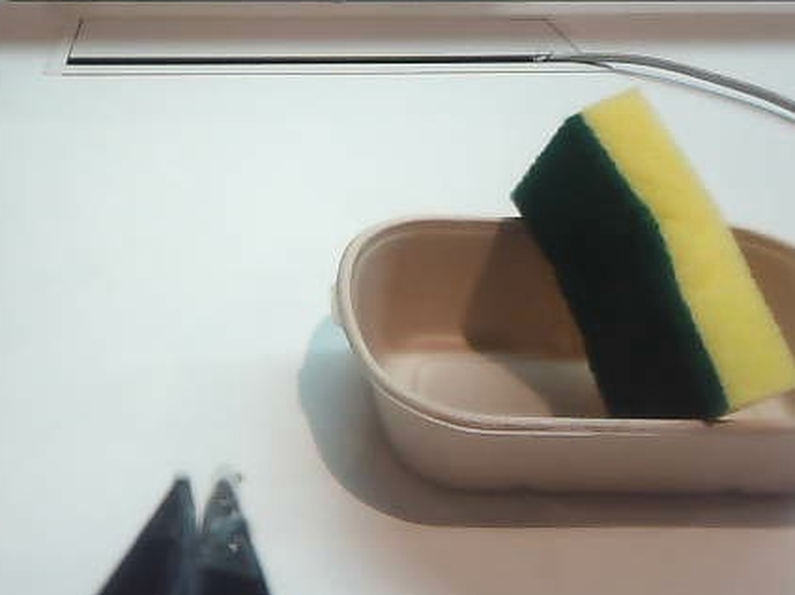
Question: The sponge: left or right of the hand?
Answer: Right

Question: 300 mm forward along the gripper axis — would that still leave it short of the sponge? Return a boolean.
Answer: False

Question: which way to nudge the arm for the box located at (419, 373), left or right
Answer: Right

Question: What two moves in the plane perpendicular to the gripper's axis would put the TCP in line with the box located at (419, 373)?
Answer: Right: 59 mm and down: 148 mm

